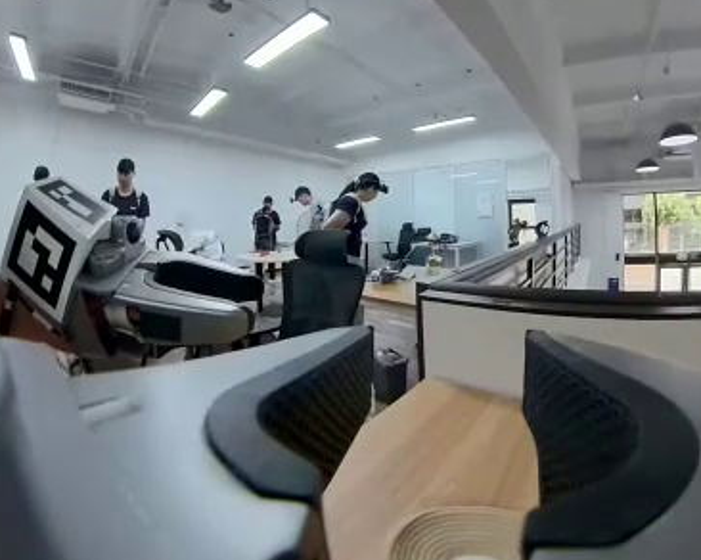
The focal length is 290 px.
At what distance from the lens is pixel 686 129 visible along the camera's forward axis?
155.8 cm

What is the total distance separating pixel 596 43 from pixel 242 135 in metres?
6.386

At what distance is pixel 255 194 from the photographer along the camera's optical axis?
606.4 cm

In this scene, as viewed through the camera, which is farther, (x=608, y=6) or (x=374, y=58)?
(x=374, y=58)

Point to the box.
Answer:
(458, 559)

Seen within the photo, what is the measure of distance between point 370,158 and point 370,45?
9.991 feet

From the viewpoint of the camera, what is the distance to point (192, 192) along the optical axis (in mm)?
5357

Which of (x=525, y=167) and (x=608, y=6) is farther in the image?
(x=525, y=167)

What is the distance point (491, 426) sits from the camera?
0.601 meters

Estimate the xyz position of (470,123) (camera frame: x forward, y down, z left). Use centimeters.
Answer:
(474.9, -302.2, -224.8)

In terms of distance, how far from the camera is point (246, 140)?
5464mm

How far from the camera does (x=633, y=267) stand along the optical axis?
5.034 metres

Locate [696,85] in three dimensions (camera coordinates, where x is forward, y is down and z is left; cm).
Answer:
(174.9, -281.4, -546.3)

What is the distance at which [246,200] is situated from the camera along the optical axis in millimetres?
5978

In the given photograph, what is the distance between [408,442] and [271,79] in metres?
5.576

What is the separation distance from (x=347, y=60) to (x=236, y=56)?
175.0cm

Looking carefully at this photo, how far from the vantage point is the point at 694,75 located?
1632 millimetres
